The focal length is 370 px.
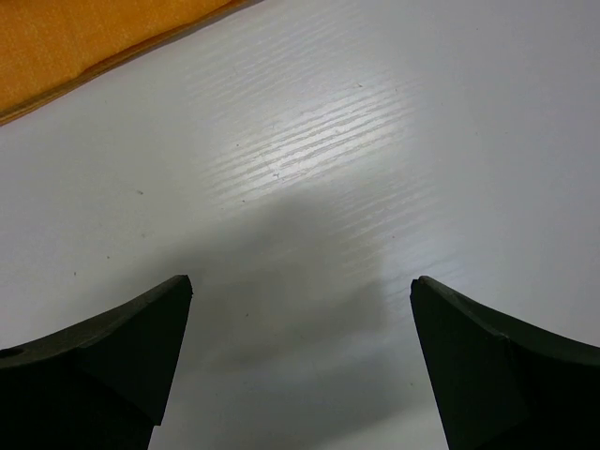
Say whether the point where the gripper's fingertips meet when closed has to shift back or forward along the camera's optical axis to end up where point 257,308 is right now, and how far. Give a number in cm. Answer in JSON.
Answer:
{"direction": "forward", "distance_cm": 2.8}

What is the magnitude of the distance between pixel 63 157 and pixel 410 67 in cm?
16.5

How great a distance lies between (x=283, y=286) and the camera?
0.581 feet

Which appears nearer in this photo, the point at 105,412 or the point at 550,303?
the point at 105,412

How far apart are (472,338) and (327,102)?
120 mm

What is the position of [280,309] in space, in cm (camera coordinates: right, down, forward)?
(-1.3, 3.9, 17.8)

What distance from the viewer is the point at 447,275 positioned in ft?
0.59

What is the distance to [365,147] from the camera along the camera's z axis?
17.4cm

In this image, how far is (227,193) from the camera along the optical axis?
172 millimetres

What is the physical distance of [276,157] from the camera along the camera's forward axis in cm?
17.2

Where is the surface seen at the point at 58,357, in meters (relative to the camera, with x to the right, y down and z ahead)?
(-0.048, 0.025, 0.070)

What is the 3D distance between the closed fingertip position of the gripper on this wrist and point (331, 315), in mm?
40

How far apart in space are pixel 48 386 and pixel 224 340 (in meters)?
0.12

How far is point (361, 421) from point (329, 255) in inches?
3.41

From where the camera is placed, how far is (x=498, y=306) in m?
0.18

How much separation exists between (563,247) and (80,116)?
9.46 inches

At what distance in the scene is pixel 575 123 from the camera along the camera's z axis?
0.587 ft

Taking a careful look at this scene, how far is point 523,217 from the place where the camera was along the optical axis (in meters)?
0.18

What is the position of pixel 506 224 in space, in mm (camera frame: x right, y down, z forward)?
(99, -3, 181)

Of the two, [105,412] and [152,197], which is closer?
[105,412]

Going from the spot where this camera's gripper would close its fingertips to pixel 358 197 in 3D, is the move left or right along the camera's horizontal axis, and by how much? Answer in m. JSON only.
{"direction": "right", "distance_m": 0.027}

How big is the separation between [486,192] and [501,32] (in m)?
0.08

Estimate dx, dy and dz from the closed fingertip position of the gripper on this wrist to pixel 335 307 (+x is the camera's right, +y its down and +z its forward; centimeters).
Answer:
(1.7, 1.7, 3.1)

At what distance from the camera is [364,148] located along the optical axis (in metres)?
0.17
